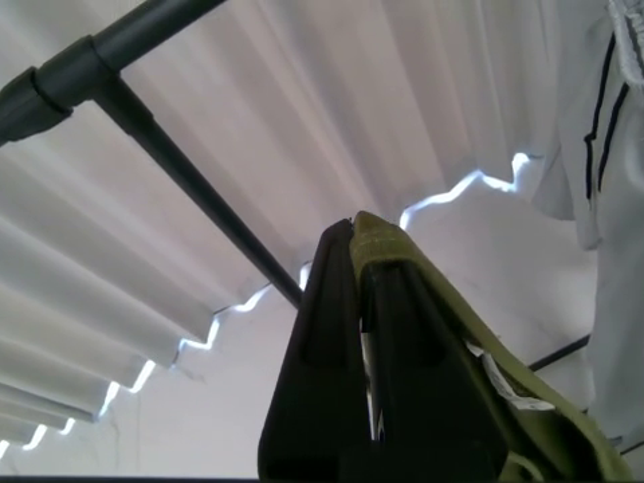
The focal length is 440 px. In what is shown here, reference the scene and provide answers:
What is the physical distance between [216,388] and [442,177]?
3.399 ft

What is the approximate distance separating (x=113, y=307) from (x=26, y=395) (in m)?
0.45

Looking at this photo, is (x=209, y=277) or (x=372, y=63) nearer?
(x=372, y=63)

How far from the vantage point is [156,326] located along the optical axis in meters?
1.48

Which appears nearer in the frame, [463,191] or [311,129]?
[311,129]

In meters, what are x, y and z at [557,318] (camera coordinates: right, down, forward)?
(0.615, 0.202, 1.135)

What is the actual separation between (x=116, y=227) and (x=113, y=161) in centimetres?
22.1

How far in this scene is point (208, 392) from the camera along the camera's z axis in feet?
4.77

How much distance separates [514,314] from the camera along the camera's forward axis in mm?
1188

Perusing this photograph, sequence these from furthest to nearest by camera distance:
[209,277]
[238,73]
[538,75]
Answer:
[209,277] > [538,75] > [238,73]

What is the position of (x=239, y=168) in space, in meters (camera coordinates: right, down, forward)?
(-0.226, -0.201, 1.200)

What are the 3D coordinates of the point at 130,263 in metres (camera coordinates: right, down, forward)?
(-0.572, 0.067, 1.295)

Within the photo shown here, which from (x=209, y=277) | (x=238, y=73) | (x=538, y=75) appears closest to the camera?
(x=238, y=73)

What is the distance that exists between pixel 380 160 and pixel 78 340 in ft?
3.67

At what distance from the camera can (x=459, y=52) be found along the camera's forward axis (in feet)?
3.78

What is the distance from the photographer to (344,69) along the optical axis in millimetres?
1095

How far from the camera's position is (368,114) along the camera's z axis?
121.0 cm

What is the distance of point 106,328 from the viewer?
54.02 inches

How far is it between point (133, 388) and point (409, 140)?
1314 millimetres

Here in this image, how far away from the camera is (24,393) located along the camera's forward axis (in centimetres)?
140.6

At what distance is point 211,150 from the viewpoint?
1135 mm

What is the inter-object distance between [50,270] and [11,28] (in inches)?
24.93

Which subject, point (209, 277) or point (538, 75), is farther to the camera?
point (209, 277)
